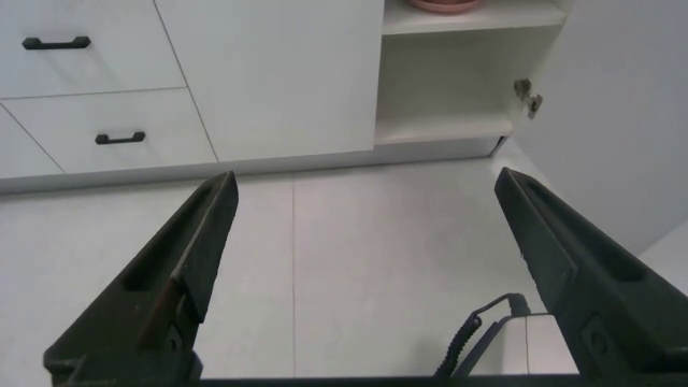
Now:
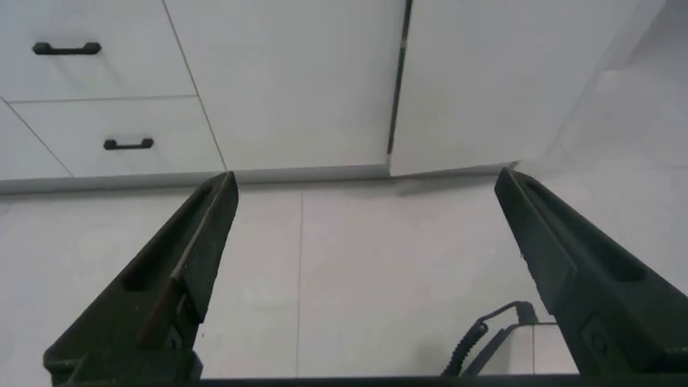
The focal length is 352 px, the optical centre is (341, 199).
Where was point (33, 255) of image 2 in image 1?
[29, 252]
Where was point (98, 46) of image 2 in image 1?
[87, 40]
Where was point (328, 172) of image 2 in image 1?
[319, 162]
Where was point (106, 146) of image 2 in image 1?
[98, 141]
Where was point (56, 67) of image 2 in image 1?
[46, 62]
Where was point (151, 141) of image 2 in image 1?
[142, 134]
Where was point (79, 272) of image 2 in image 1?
[75, 267]
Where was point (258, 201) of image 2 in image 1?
[251, 192]
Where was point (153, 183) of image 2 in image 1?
[146, 178]
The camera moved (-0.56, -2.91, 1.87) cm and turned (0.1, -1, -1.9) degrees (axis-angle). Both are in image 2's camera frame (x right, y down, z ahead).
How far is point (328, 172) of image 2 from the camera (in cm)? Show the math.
Same point in image 1: (319, 162)
Lens distortion: small
With the camera's turn undone = (319, 162) rotated by (-0.1, 1, 1.9) degrees = (326, 162)
Disparity in y = 162 - 172 = -10 px
Pixels from centre = 162 - 199 = -37 px
Depth = (focal length * move down - pixels from centre * move ahead) / disparity = (352 * (-2.91) - (-37) * 1.87) / (-10) = (-1024.32 - (-69.19)) / (-10) = -955.13 / (-10) = 95.5 cm
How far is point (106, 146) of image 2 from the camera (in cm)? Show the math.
Same point in image 1: (98, 141)
Lens distortion: small
With the camera's turn undone = (98, 141) rotated by (-0.1, 1, 1.9) degrees = (109, 134)
Disparity in y = 134 - 146 = -12 px
Pixels from centre = 134 - 199 = -65 px
Depth = (focal length * move down - pixels from centre * move ahead) / disparity = (352 * (-2.91) - (-65) * 1.87) / (-12) = (-1024.32 - (-121.55)) / (-12) = -902.77 / (-12) = 75.2 cm
